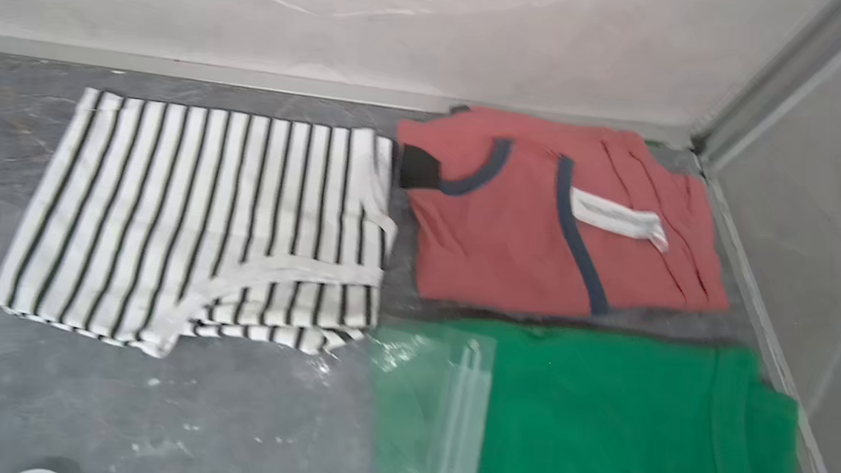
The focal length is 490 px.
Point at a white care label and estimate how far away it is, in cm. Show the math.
Location: (637, 224)
Edges: (570, 198), (665, 235)
Span in the image = √((665 - 570)² + (235 - 198)²) = 102 px
Actual span ≈ 8.8 cm
Distance from the camera = focal length · actual span / span in the image = 490 · 8.8 / 102 = 42.3 cm
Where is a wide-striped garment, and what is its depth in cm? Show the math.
Location: (205, 221)
Edges: (27, 208), (384, 260)
Span in the image = √((384 - 27)² + (260 - 208)²) = 361 px
Actual span ≈ 26.9 cm
Distance from the camera = focal length · actual span / span in the image = 490 · 26.9 / 361 = 36.5 cm
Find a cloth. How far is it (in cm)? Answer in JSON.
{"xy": [522, 185], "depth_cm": 43.0}
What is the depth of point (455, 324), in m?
0.367
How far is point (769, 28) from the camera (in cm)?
42.8
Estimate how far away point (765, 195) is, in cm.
51.9
